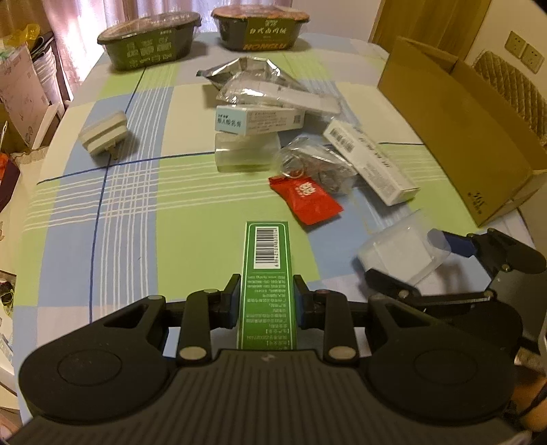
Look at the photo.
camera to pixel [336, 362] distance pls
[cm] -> 5.7
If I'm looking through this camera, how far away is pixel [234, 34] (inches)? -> 16.0
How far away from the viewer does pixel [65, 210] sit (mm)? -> 230
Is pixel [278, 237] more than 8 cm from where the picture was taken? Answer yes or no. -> yes
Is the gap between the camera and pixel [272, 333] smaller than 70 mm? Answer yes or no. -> no
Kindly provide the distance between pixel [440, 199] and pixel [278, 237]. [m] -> 0.279
